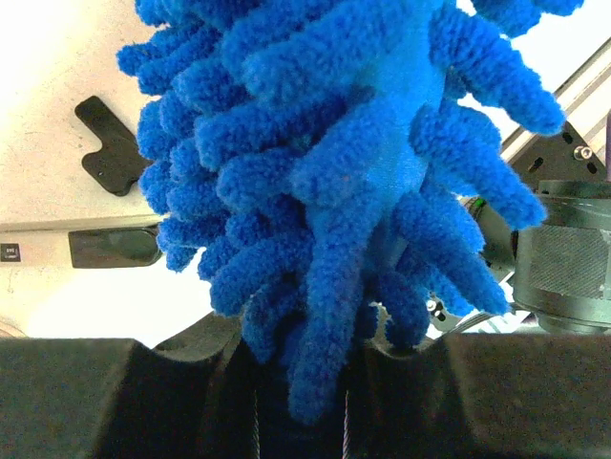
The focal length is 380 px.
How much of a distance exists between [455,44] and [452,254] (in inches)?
1.57

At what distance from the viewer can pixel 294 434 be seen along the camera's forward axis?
0.089m

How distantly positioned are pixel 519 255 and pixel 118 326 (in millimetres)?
305

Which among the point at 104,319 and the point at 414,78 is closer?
the point at 414,78

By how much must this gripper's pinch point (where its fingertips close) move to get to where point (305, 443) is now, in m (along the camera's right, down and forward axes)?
(0.002, 0.033, -0.060)

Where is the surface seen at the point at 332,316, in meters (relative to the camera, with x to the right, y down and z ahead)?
(0.005, 0.017, 0.072)

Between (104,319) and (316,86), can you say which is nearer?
(316,86)

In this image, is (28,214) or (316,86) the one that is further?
(28,214)

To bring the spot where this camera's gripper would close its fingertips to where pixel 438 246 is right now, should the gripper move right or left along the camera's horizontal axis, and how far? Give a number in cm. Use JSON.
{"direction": "right", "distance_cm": 2.9}

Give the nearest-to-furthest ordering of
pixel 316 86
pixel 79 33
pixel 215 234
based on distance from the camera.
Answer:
pixel 316 86
pixel 215 234
pixel 79 33

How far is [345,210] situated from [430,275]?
31mm

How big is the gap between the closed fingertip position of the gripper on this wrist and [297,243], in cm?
7.4

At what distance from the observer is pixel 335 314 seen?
0.236ft

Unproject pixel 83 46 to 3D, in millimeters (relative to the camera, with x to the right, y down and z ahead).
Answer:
(-167, -137, 279)

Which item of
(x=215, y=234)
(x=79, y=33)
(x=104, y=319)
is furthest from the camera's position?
(x=104, y=319)

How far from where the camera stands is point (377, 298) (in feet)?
0.268

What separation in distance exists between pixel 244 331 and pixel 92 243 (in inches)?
8.26

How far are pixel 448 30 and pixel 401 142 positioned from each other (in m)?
0.021

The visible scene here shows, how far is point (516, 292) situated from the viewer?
222mm

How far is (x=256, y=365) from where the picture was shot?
89mm

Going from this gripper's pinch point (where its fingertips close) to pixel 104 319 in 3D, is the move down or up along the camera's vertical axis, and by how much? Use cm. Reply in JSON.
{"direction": "down", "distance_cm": 5.7}

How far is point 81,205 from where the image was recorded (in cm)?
29.5

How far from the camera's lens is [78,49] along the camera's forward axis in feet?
0.915

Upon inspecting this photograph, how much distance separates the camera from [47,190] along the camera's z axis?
11.46 inches

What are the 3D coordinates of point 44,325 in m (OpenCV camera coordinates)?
(-0.215, 0.079, 0.305)

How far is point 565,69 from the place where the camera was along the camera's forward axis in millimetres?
314

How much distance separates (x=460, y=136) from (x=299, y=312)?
0.050 metres
